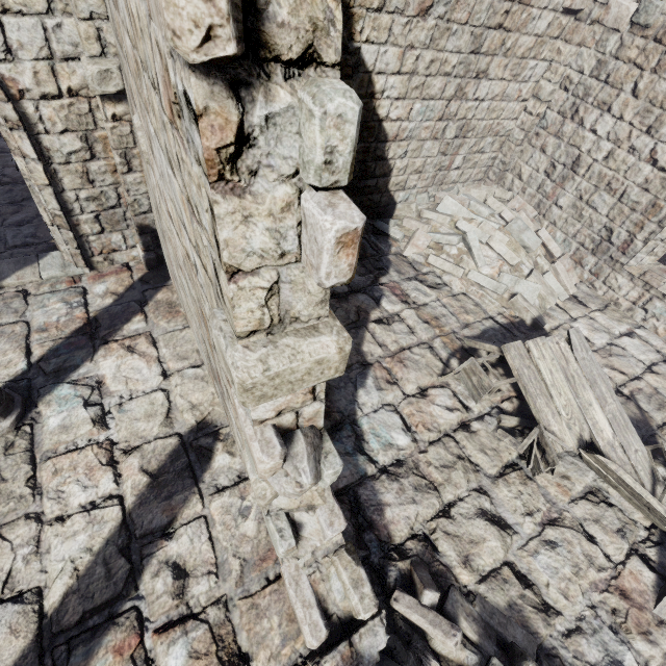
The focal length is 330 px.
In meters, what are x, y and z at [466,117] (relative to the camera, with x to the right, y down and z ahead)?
(3.25, -5.25, 8.09)

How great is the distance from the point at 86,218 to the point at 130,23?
4.51 m

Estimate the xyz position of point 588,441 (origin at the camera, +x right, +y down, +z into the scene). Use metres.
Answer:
(4.08, 1.74, 5.32)

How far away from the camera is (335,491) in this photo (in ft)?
14.8

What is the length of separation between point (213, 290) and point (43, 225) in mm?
7433

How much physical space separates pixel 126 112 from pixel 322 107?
5.00 metres

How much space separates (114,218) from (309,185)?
19.5 feet

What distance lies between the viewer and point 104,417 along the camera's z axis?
4.66 meters

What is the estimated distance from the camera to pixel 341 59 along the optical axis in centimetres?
588

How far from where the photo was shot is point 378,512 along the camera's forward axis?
443 centimetres

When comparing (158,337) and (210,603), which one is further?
(158,337)

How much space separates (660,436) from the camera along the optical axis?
596cm

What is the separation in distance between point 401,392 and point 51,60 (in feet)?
22.0

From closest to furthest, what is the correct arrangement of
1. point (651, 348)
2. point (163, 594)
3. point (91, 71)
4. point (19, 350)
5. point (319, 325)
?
point (319, 325) → point (163, 594) → point (91, 71) → point (19, 350) → point (651, 348)

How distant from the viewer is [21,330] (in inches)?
210

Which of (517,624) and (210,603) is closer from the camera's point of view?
(210,603)

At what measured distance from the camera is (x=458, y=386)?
6.02 metres

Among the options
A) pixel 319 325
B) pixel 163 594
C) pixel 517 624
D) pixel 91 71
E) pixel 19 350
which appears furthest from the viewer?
pixel 19 350

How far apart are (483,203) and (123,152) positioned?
8.15 metres

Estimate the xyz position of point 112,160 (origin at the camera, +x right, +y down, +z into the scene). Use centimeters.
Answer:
(-351, -274, 530)

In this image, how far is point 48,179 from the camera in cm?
503

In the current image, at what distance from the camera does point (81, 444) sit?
4.39 meters

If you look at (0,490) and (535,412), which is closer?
(0,490)
